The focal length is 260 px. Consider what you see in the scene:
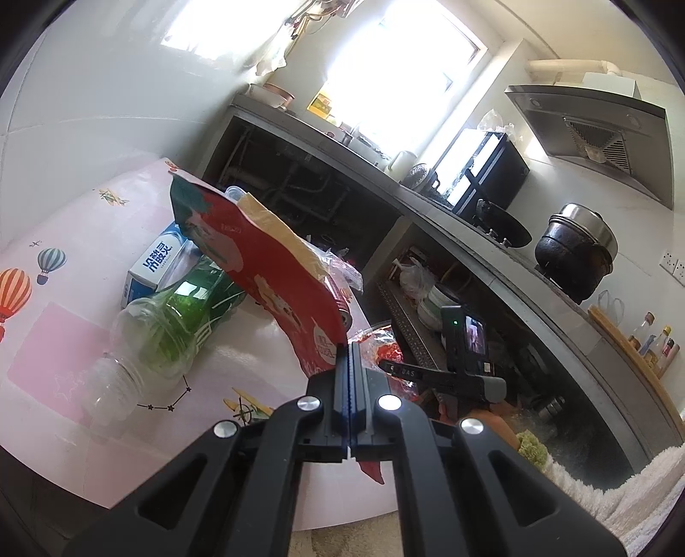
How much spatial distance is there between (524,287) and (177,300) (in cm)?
68.7

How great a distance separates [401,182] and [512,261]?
1319 mm

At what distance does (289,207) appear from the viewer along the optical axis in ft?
5.139

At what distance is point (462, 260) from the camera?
818 mm

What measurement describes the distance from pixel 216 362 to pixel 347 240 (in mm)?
1556

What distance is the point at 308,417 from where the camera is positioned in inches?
2.77

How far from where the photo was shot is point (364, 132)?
163.1cm

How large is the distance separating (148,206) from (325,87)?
1.637 metres

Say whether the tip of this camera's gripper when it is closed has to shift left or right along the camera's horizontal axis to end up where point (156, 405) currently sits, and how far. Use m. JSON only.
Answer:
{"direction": "left", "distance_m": 0.147}

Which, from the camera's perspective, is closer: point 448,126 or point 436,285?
point 436,285

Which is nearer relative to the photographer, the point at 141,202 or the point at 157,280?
the point at 157,280

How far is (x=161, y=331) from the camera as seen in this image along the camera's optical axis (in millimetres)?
148

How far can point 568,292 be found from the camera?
60.7 cm

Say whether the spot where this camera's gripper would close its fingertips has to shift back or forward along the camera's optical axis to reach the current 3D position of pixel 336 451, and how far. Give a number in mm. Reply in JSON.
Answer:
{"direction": "back", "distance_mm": 67}

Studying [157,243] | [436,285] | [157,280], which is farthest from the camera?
[436,285]

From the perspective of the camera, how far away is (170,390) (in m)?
0.174

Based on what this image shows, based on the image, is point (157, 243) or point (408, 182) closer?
point (157, 243)

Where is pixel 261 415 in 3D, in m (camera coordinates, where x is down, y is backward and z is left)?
(0.117, -0.214, 0.074)

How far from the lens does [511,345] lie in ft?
2.997

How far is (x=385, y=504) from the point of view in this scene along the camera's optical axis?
0.190 meters

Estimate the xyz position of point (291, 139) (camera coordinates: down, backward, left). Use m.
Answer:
(-0.703, -1.084, 0.241)

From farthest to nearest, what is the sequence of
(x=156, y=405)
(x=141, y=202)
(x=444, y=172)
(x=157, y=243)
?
(x=444, y=172)
(x=141, y=202)
(x=157, y=243)
(x=156, y=405)

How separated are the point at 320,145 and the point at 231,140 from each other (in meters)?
0.557

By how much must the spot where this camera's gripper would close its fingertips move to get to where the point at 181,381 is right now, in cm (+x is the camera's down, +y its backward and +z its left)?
(4.7, -5.9, 14.1)

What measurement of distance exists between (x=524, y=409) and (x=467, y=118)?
5.827 feet

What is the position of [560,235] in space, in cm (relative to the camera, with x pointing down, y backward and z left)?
(-16.5, -60.0, -68.1)

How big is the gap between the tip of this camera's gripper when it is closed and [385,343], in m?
0.299
